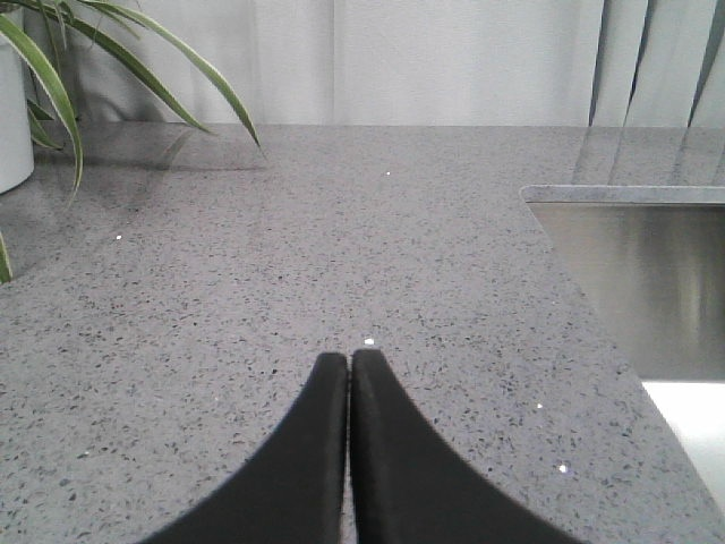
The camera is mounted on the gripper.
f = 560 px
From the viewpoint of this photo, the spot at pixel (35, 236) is 40.3 centimetres away.
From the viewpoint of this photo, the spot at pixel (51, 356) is 28.3 centimetres away.
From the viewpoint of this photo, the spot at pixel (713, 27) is 58.6 centimetres away.
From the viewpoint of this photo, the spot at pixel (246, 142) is 60.9 centimetres away.
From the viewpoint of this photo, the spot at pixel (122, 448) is 23.0 centimetres away.
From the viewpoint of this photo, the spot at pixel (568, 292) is 33.3 centimetres away.
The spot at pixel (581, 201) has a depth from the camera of 49.0 centimetres.
